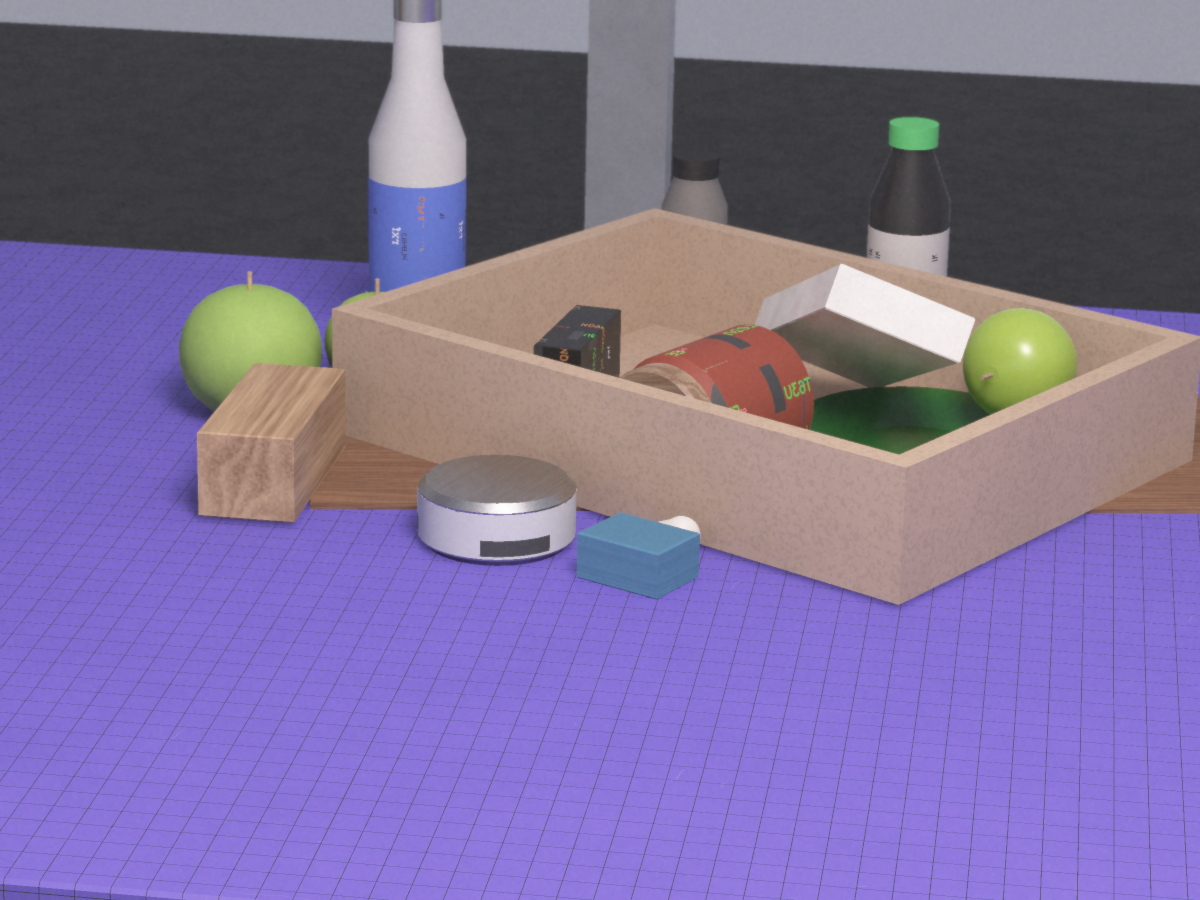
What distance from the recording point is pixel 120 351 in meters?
2.118

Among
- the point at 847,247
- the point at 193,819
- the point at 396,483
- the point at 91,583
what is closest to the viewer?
the point at 193,819

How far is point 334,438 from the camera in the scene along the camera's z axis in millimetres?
1915

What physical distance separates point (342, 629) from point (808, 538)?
0.825 feet

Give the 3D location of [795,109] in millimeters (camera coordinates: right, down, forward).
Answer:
(356, -620, 6154)

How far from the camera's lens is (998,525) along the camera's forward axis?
180.1 cm

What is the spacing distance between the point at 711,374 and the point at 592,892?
478 millimetres

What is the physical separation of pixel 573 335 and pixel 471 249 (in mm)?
3328

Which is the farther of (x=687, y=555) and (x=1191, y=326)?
(x=1191, y=326)

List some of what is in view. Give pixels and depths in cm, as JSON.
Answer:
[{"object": "bottle", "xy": [416, 160], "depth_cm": 205.7}, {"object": "box", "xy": [866, 327], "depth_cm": 186.3}]

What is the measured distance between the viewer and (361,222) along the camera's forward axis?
5378mm

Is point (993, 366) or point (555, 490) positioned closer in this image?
point (555, 490)

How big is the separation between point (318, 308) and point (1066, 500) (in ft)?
1.906

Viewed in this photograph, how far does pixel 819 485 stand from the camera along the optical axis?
1753 mm

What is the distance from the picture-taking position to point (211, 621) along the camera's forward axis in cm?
170.5

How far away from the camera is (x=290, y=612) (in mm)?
1719

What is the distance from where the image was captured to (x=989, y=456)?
177.6 cm

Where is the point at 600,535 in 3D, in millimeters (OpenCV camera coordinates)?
(0, 45, 1758)
